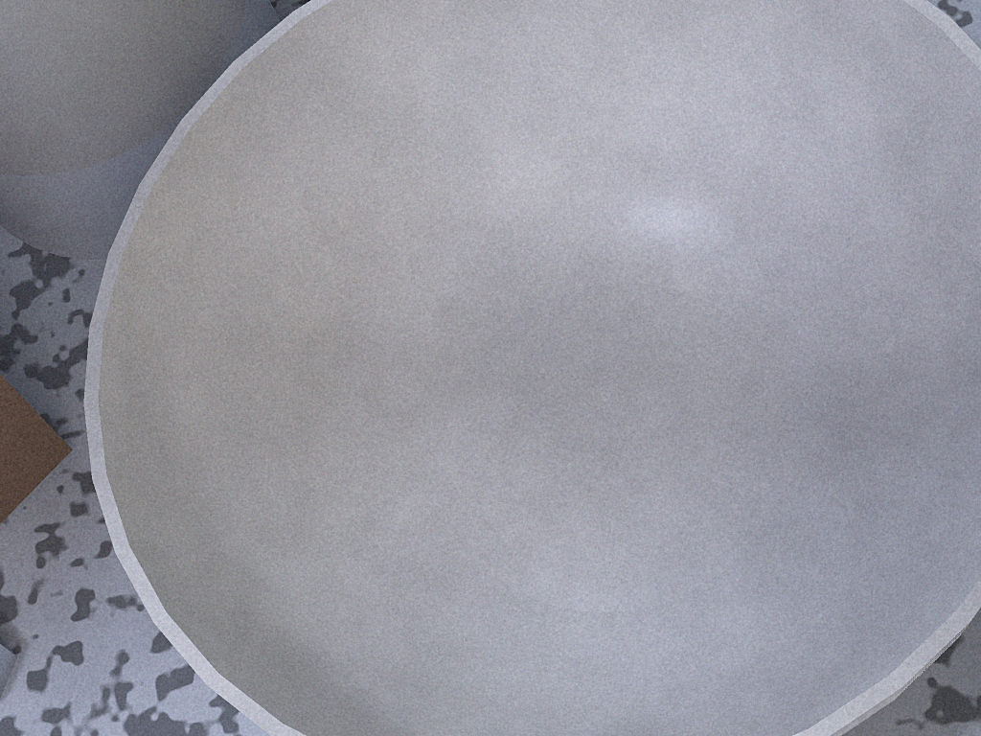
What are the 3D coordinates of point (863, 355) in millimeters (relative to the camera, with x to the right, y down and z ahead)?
(80, -3, 440)

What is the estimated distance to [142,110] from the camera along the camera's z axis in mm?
457

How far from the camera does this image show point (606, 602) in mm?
433

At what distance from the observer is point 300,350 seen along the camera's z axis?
1.498 feet

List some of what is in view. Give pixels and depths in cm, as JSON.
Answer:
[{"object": "bowl", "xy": [556, 367], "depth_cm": 46.0}]

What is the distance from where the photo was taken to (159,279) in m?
0.433

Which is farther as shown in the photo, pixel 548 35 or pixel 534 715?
pixel 548 35

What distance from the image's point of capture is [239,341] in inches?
17.65

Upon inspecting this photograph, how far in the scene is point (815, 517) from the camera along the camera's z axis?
0.430m

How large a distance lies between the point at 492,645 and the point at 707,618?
1.78 inches

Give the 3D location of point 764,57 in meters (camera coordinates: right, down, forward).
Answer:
(0.059, -0.067, 0.445)

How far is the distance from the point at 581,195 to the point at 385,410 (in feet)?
0.218

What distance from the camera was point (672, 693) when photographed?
0.413m

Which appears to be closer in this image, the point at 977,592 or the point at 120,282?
the point at 977,592

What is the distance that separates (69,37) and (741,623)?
184mm

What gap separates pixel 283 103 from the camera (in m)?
0.447

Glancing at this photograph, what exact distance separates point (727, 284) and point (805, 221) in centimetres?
2.2

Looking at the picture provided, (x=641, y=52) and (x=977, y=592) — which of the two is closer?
(x=977, y=592)
